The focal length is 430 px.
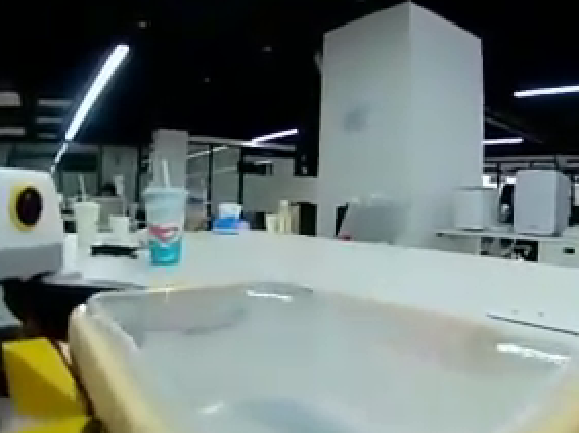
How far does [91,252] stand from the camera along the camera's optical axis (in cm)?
101.8

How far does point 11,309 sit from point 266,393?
6.36 inches

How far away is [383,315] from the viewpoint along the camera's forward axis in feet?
0.67

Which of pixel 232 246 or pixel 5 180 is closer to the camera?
pixel 5 180

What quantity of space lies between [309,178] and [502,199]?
6.402 feet

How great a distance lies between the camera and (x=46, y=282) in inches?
9.29

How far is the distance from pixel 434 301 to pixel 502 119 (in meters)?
5.30

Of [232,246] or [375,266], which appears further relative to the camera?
[232,246]

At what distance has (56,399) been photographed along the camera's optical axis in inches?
4.64

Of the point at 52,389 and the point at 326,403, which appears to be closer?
the point at 52,389

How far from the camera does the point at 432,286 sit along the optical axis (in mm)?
681

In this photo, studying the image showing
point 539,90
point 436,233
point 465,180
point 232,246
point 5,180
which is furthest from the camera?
point 539,90

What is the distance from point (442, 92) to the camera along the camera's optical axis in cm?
323.5

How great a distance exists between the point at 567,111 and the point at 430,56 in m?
3.19

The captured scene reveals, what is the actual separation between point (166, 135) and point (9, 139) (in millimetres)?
2567

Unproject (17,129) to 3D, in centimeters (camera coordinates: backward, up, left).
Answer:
(-552.6, 136.0, 416.7)

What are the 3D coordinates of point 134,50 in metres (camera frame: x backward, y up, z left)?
(-4.569, 1.956, 1.853)

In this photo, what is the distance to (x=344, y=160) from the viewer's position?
3.59m

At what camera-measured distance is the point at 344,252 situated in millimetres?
1216

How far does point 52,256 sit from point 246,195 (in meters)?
5.51

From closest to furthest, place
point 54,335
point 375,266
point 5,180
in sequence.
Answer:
point 5,180
point 54,335
point 375,266

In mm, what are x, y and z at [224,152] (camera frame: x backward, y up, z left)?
(-5874, 891, 909)

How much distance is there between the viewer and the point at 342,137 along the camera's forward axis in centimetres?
362.3
